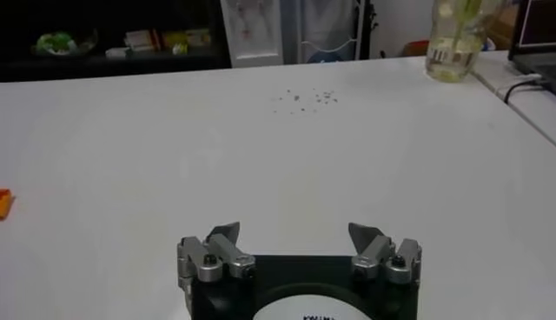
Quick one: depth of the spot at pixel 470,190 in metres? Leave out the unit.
0.328
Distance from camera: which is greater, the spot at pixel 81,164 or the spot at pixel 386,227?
spot at pixel 81,164
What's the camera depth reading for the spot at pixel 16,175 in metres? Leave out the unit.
0.408
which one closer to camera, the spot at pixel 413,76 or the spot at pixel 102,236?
spot at pixel 102,236
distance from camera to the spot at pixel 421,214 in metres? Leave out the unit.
0.308
